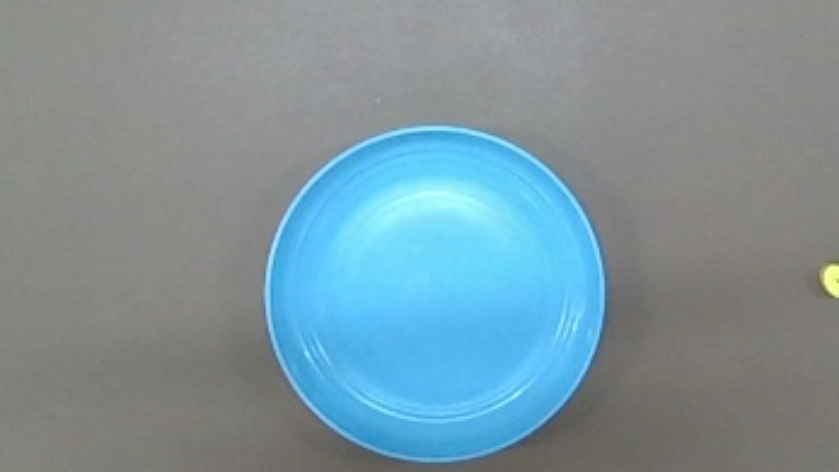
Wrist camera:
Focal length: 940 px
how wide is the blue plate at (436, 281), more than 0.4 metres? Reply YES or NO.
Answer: NO
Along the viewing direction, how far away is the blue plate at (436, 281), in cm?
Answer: 56.3
